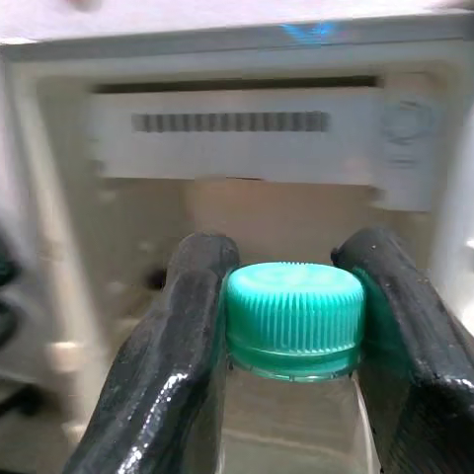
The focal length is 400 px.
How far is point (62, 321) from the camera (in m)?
0.469
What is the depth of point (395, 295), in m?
0.070
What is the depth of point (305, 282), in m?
0.075
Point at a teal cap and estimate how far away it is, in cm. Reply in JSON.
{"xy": [293, 317], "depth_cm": 7.1}
